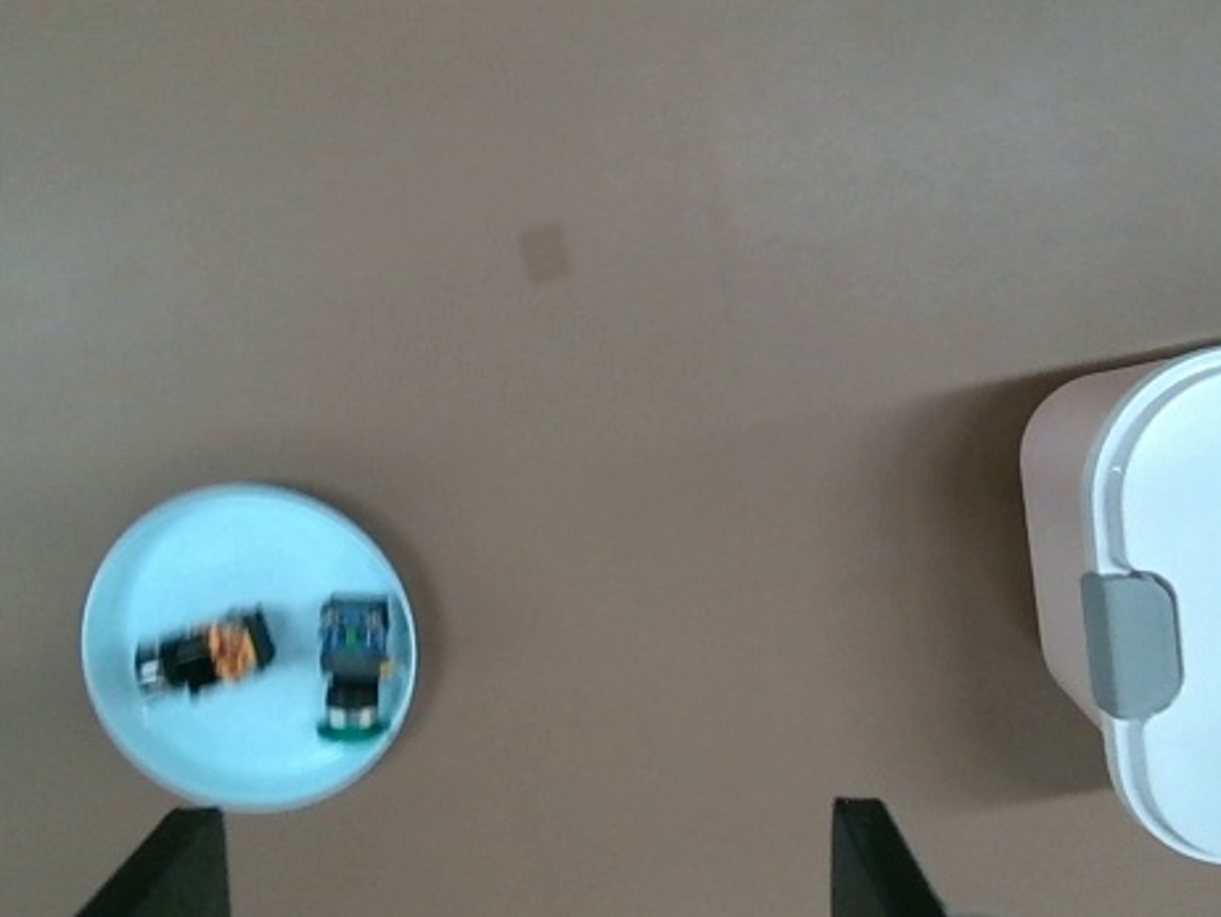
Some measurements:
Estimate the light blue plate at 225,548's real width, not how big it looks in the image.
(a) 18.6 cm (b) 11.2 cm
a
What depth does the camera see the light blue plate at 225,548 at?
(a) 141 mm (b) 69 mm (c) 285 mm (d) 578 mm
d
